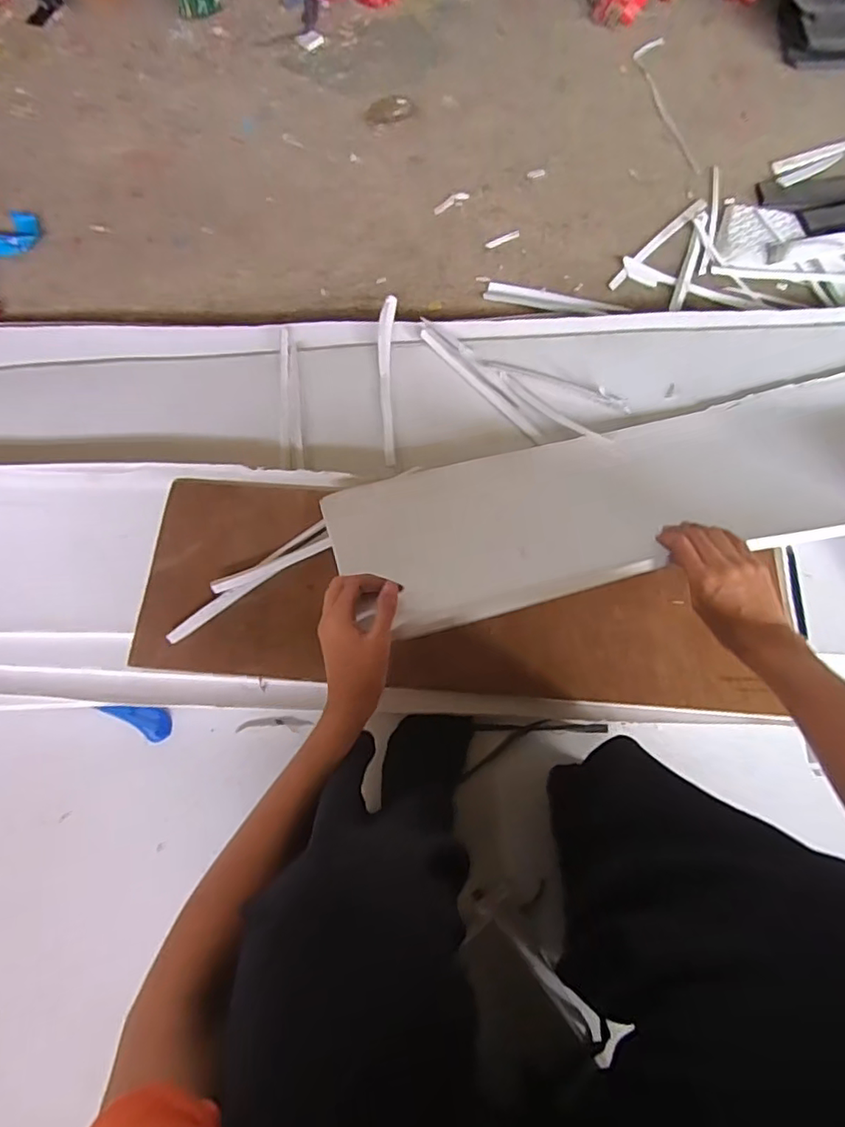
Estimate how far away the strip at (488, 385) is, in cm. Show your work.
Edges: (420, 322), (543, 439)
Physical size ~ 23.2 cm
Size in the image = sqrt((543 - 420)**2 + (439 - 322)**2) = 170 px
Focal length ~ 560 px
Distance from the camera = focal length * physical size / size in the image = 560 * 23.2 / 170 = 76.4 cm
